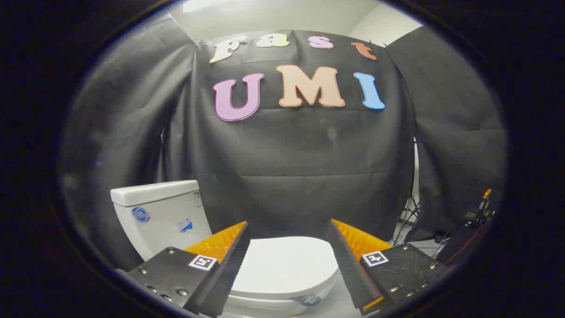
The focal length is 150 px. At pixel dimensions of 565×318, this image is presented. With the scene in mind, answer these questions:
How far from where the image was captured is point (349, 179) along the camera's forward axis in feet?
2.36

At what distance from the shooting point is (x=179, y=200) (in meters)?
0.39

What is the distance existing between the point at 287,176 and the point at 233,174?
29.1 centimetres

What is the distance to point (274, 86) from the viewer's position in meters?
0.79

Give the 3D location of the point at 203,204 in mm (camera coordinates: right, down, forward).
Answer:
(-482, 309, 796)

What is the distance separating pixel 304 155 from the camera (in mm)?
753

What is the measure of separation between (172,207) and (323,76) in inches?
40.42

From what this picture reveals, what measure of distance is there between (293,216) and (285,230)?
10.5 centimetres

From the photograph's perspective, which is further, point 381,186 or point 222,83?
point 222,83

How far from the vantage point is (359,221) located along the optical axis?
70.2 centimetres

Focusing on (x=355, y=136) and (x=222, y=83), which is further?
(x=222, y=83)

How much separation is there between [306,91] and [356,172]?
1.896 feet

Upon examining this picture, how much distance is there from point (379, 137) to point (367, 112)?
0.19 meters

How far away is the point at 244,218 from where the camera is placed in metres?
0.76

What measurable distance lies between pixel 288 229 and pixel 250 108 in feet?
2.58

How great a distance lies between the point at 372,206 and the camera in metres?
0.71

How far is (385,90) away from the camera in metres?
0.74

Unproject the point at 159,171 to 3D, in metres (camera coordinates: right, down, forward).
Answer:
(-0.652, 0.064, 0.603)

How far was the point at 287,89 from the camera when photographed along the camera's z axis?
2.560 feet

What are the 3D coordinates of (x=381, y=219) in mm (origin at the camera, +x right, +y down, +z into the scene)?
(605, 416, 710)
